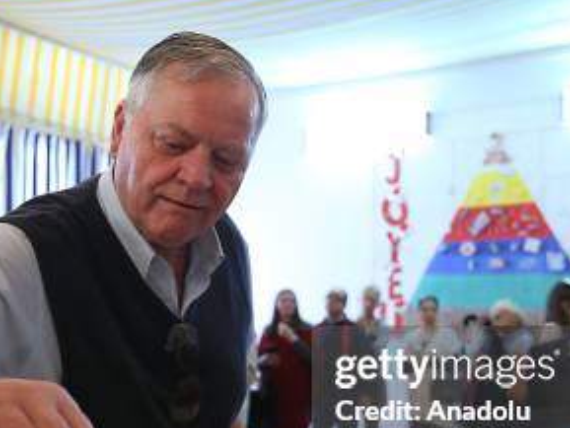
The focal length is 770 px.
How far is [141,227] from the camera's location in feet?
4.15

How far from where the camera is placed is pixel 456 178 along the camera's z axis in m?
6.24

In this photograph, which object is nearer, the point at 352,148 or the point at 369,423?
the point at 369,423

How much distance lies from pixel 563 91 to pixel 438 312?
185 cm

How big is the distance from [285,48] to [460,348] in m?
4.16

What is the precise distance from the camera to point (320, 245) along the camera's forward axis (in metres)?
6.87

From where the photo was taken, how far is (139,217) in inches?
49.3

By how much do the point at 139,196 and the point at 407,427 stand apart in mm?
675

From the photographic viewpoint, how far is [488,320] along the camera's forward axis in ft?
17.4

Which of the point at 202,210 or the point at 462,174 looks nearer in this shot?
the point at 202,210

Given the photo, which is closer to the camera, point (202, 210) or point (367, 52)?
point (202, 210)

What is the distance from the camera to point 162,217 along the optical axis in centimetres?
123

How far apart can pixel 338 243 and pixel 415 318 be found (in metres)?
1.02

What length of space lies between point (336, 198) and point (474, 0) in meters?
2.30

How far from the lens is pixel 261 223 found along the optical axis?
23.8 feet

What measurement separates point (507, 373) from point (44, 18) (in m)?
4.56

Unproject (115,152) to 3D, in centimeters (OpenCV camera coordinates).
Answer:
(-30, -11, 133)

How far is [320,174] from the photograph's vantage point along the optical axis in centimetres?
693

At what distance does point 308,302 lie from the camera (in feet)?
22.6

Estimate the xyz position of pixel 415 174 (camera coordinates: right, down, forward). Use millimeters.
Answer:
(1035, -312, 6414)

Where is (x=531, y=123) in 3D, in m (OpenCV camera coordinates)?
(1.81, -0.67, 6.02)
